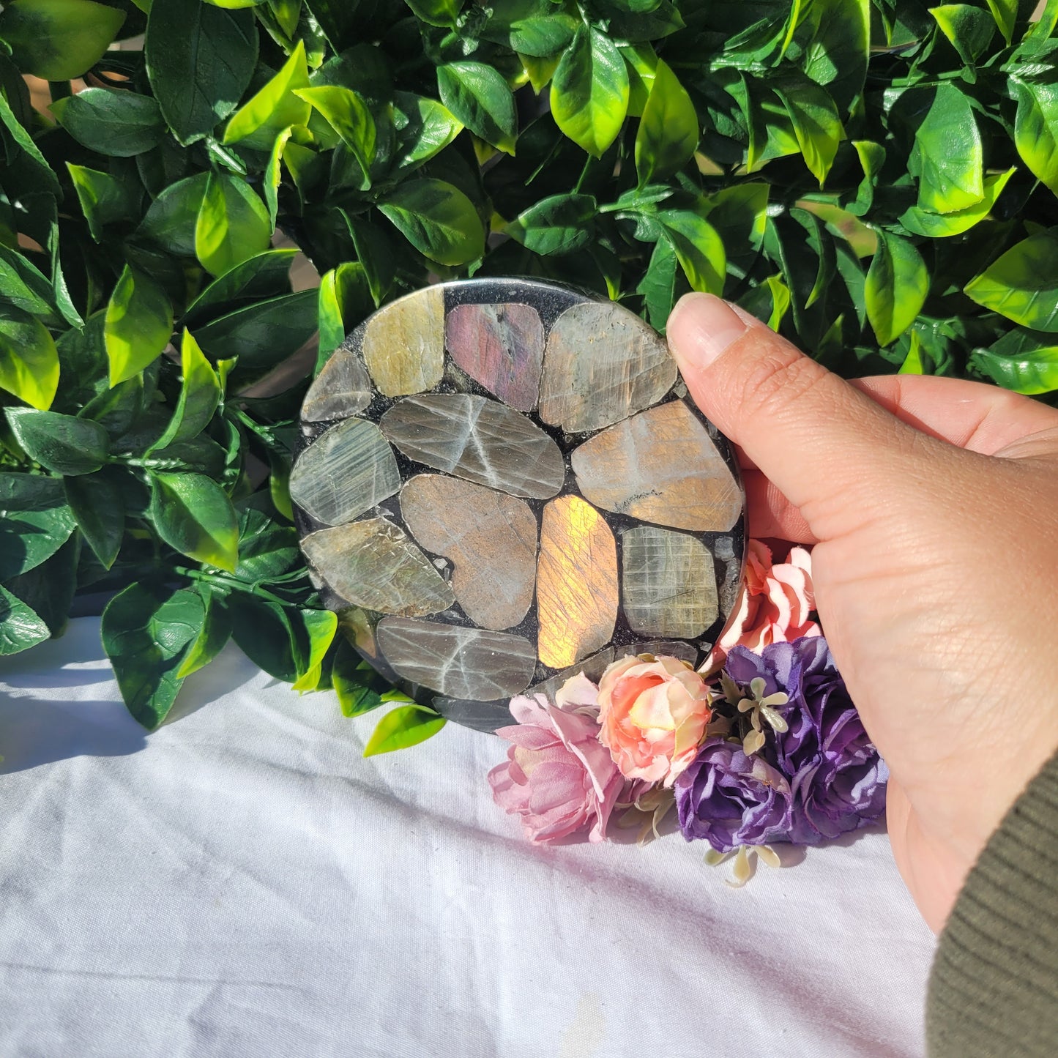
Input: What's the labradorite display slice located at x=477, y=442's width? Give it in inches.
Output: 0.7 inches
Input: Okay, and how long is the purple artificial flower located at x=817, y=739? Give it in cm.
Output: 4.3 centimetres
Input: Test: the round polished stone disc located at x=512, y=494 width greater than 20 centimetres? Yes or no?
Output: no
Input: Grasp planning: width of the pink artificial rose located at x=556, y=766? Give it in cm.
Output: 3.3 centimetres
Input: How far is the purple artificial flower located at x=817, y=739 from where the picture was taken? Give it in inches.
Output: 11.5 inches
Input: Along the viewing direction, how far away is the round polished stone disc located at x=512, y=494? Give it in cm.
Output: 29.7 centimetres
